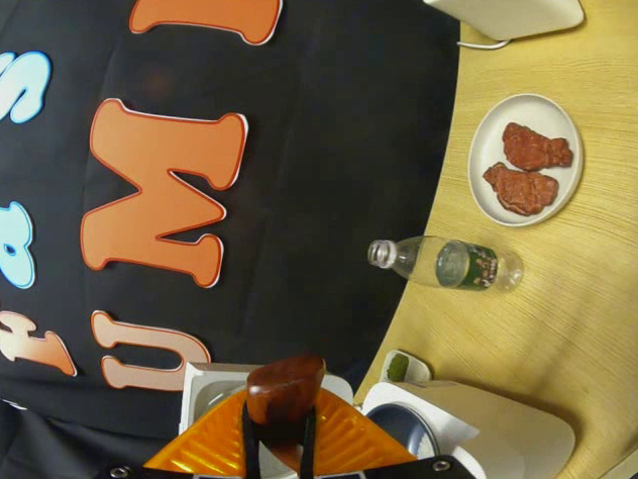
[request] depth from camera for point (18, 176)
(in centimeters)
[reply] 45.3 centimetres
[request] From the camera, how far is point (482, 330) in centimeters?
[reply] 41.5 centimetres
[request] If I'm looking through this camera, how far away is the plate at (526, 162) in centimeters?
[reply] 35.5 centimetres
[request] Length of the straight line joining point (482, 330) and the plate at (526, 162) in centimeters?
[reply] 27.1 centimetres
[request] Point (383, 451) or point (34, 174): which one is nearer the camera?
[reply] point (383, 451)
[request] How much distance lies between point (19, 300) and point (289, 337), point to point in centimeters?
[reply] 70.6 centimetres
